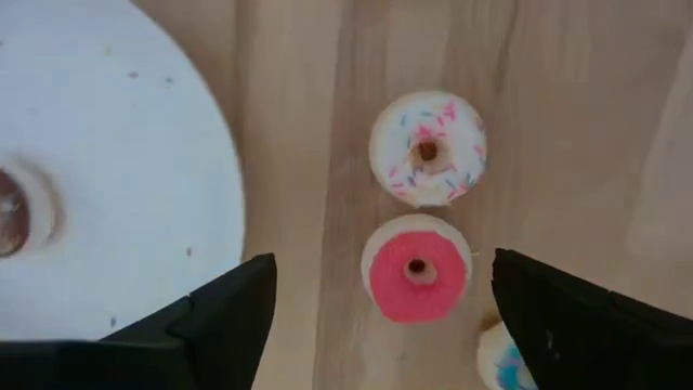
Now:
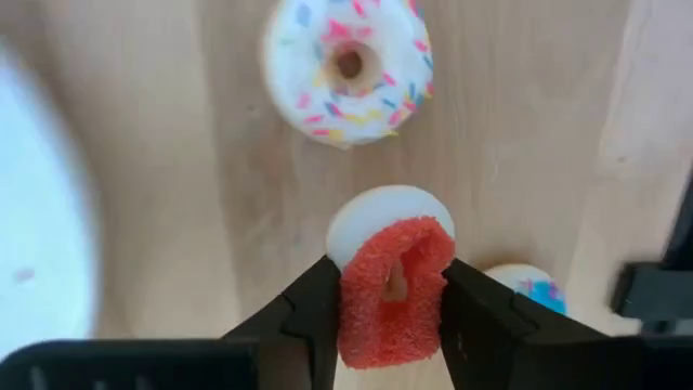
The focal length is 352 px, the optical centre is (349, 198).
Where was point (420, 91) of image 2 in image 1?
[473, 179]
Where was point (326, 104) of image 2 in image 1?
[407, 177]
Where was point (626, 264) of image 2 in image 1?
hidden
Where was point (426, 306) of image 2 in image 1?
moved
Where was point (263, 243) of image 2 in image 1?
[342, 260]
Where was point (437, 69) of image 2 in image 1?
[491, 161]
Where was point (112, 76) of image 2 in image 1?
[274, 134]
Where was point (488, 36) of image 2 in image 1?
[533, 144]
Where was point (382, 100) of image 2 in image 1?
[445, 180]
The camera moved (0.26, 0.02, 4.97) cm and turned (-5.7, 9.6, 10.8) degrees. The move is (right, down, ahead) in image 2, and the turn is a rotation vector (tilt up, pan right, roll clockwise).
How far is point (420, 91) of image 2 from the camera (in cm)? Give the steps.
Same point in image 1: (473, 179)
Lens distortion: small
Without the rotation = (473, 179) rotated by (5.7, -9.6, -10.8) degrees = (403, 128)
Disparity in y = 128 - 91 = 37 px
Pixels from centre = 128 - 198 = -70 px
Depth = (focal length × move down - pixels from centre × move ahead) / disparity = (352 × 0.02 - (-70) × 4.97) / 37 = (7.04 - (-347.9)) / 37 = 354.94 / 37 = 9.6 cm
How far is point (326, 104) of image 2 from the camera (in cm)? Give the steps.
Same point in image 1: (407, 177)
Lens distortion: small
Without the rotation = (407, 177) rotated by (5.7, -9.6, -10.8) degrees = (340, 137)
Disparity in y = 137 - 104 = 33 px
Pixels from centre = 137 - 198 = -61 px
Depth = (focal length × move down - pixels from centre × move ahead) / disparity = (352 × 0.02 - (-61) × 4.97) / 33 = (7.04 - (-303.17)) / 33 = 310.21 / 33 = 9.4 cm
